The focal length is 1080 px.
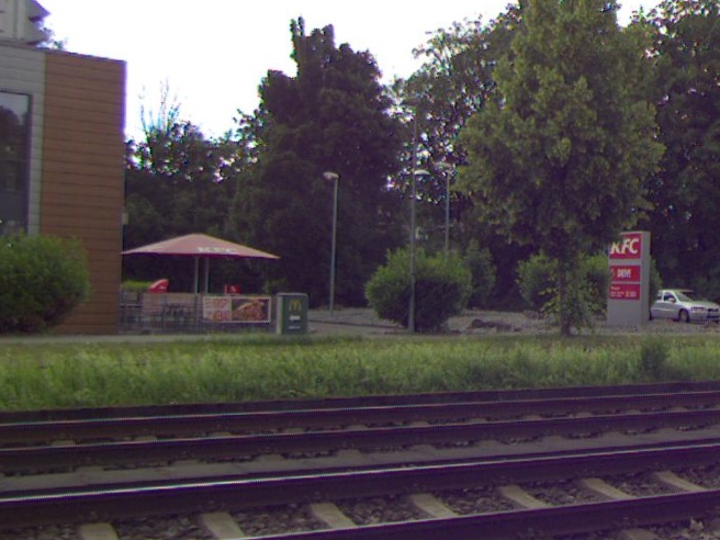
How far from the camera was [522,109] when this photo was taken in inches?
1038

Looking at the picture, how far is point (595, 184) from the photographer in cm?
2525

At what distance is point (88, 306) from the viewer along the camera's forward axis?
111ft

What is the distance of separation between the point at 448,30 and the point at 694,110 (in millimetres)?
21343

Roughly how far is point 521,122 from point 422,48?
50.9m

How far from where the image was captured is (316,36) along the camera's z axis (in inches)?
2112

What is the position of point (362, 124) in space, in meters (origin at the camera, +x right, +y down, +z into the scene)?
(0.31, -6.70, 52.53)

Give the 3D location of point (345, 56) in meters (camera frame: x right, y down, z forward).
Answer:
(-0.57, -10.28, 55.17)

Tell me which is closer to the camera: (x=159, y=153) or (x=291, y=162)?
(x=291, y=162)

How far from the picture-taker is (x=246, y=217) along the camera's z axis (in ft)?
174

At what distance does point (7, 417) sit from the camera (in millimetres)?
10556

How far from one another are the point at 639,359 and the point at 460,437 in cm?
489

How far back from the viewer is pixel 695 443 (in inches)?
321

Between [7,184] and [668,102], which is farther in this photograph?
[668,102]

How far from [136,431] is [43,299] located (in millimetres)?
16297

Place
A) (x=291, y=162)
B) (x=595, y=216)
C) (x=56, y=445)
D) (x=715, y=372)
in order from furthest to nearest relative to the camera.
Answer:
1. (x=291, y=162)
2. (x=595, y=216)
3. (x=715, y=372)
4. (x=56, y=445)

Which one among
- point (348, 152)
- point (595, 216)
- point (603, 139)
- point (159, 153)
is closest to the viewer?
point (603, 139)

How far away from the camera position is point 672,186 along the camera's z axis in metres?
52.5

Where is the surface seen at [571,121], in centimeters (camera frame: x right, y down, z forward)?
(486, -331, 2446)

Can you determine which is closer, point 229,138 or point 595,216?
point 595,216

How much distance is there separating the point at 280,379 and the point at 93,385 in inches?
71.3

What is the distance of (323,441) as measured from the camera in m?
9.18

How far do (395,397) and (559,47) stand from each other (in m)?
15.9
